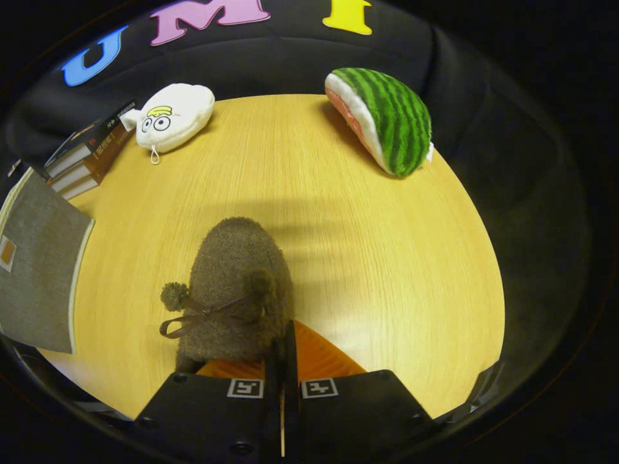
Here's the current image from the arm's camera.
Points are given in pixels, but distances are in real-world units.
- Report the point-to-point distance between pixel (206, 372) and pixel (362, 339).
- 5.8 inches
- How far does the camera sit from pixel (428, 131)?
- 9.0 inches
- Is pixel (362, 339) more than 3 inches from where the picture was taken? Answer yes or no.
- Yes
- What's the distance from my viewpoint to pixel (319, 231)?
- 9.1 inches
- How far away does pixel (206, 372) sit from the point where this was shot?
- 2.7 inches
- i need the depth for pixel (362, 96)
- 9.0 inches
